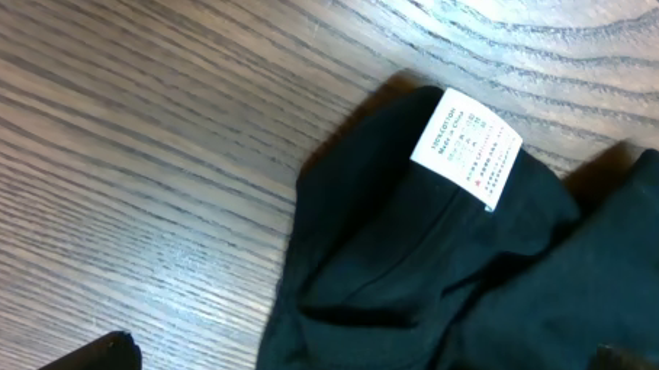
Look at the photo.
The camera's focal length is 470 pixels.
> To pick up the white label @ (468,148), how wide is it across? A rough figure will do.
Looks like 4 cm.
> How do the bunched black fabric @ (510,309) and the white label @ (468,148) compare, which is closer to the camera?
I'd say the white label.
